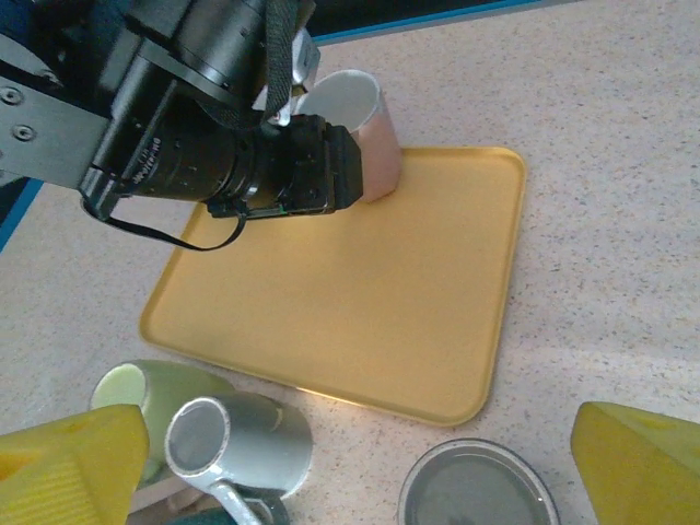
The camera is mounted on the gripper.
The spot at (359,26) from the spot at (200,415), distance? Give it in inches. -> about 23 in
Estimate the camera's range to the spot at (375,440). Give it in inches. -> about 14 in
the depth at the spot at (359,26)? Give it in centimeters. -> about 63 cm
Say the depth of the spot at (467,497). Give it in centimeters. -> about 21 cm
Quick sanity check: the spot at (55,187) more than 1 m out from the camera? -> no
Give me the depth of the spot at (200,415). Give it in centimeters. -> about 29 cm
